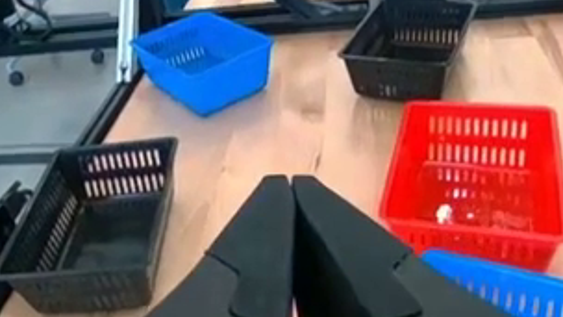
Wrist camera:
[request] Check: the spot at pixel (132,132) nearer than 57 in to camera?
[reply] yep
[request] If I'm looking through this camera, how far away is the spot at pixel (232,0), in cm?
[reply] 87.4 cm
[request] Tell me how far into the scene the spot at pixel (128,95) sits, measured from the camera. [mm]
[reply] 693 mm
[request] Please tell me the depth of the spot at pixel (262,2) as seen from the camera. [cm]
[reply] 81.8 cm
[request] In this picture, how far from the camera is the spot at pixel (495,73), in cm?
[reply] 62.6 cm
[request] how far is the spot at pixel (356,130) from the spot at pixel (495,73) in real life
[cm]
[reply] 17.1 cm
